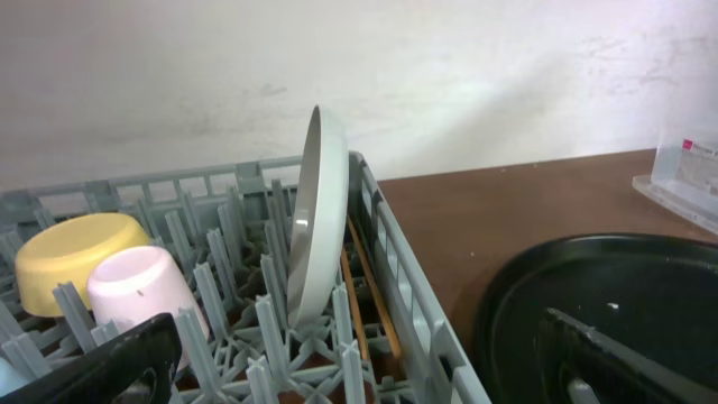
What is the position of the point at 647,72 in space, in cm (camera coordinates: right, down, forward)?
(49.6, -22.4, 61.9)

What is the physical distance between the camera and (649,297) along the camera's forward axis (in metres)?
0.35

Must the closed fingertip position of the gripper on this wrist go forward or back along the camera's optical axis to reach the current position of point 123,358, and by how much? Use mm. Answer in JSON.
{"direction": "back", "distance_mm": 22}

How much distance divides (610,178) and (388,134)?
369mm

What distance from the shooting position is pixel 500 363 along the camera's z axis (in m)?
0.29

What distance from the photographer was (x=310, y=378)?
0.28 m

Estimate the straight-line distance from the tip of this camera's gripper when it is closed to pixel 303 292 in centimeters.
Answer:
14.7

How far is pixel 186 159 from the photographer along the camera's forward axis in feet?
1.94

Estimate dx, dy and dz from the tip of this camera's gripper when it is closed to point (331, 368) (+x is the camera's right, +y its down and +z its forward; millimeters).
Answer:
(-21, 96, 189)

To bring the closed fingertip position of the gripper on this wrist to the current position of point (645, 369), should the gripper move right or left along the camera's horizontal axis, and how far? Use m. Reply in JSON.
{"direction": "right", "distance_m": 0.051}

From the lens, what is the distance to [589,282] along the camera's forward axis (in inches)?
14.64

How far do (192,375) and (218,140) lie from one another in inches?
15.41

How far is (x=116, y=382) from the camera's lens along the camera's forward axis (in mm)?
72

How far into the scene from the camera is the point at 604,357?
70 millimetres

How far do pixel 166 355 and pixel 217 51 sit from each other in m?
0.53

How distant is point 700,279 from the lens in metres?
0.36

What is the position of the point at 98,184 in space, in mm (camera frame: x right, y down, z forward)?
(-333, -23, 459)

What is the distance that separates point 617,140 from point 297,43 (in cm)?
60.1

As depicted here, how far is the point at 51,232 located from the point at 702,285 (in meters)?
0.64

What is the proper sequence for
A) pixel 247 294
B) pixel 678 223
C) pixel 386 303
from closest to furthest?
pixel 386 303 < pixel 247 294 < pixel 678 223

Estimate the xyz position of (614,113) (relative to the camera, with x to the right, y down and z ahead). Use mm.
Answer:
(457, -159, 648)

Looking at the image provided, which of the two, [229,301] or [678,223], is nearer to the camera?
[229,301]

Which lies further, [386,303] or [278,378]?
[386,303]

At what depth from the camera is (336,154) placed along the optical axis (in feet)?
0.78

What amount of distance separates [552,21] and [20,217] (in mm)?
798

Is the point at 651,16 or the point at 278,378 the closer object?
the point at 278,378

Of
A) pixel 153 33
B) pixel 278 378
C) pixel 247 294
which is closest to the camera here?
pixel 278 378
